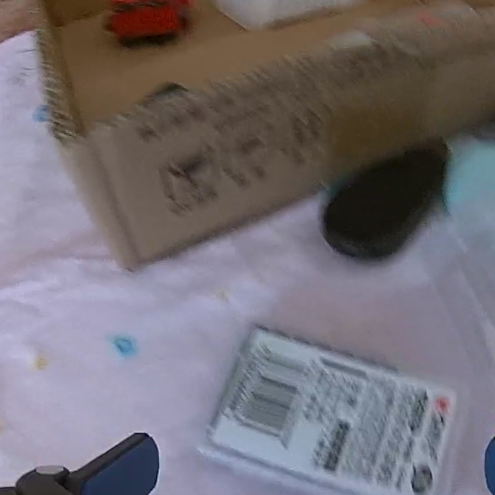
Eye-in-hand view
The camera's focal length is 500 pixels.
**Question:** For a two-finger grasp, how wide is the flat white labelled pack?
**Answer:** 47 mm

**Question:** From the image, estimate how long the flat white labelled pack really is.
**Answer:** Maybe 80 mm.

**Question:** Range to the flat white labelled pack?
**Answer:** 168 mm or so.

